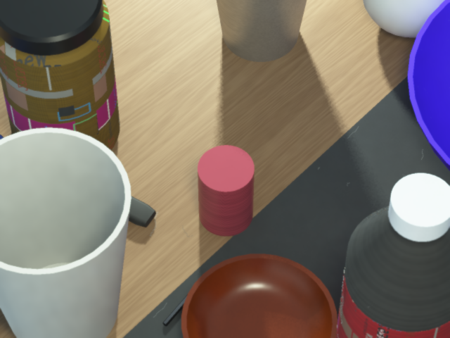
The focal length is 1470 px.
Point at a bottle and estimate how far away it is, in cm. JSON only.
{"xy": [400, 266], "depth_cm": 70.0}
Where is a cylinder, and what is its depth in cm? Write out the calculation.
Pixel: (226, 190)
Opposite edges: (198, 190), (253, 190)
Apparent size = 253 - 198 = 55 px
Real size ≈ 3.2 cm
Depth = focal length * real size / apparent size = 1470 * 3.2 / 55 = 85.5 cm
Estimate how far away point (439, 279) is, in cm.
70.3
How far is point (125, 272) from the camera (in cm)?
86.4
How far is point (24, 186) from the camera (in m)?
0.807
